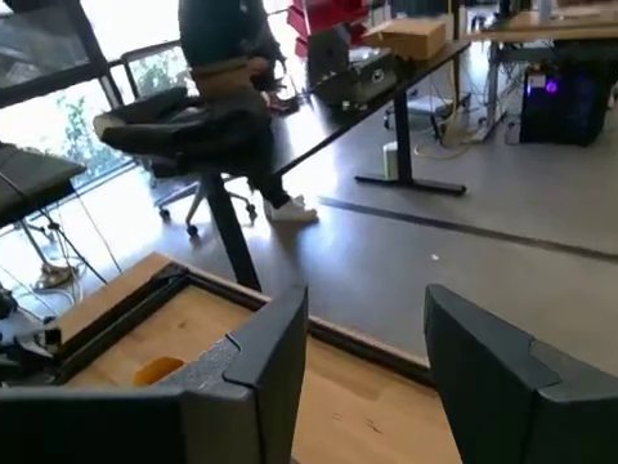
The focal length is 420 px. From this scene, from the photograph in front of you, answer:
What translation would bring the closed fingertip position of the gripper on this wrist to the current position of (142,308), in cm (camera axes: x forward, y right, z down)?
(72.8, -34.3, 13.2)

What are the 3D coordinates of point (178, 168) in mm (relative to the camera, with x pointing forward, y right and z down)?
(1310, -401, -197)

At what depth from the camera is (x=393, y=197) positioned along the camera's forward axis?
102.05 inches

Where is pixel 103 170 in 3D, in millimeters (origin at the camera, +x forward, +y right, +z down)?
(3770, -1806, -540)

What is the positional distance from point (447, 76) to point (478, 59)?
388 millimetres

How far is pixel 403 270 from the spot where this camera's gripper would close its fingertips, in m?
1.945

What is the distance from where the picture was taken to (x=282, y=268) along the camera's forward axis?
2203mm

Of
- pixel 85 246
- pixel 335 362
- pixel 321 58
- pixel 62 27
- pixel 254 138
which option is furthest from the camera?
pixel 62 27

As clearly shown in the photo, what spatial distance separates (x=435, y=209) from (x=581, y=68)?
134.1cm

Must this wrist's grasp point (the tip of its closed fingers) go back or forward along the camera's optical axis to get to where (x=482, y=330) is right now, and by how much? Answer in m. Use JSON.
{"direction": "back", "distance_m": 0.033}

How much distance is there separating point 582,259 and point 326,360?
65.77 inches

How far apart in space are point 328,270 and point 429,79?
87.83 inches

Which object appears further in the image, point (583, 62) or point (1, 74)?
point (1, 74)

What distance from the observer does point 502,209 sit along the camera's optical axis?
7.392 ft

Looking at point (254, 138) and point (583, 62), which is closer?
point (254, 138)

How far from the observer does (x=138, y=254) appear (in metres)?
2.638

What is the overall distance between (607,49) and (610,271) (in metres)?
1.532

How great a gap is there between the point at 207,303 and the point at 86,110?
338.6 centimetres

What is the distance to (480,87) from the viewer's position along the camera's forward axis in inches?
134.58

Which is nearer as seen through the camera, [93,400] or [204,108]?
[93,400]

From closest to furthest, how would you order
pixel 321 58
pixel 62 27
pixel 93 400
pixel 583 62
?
pixel 93 400, pixel 321 58, pixel 583 62, pixel 62 27

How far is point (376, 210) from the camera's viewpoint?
8.206ft

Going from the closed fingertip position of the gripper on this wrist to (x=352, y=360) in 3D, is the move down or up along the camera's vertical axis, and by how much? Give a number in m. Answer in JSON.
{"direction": "down", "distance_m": 0.180}

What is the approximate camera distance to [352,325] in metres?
1.770

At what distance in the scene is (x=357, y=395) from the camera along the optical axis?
592 mm

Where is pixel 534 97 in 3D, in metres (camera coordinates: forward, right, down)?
(2.734, 1.533, -0.913)

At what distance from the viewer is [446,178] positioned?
8.763ft
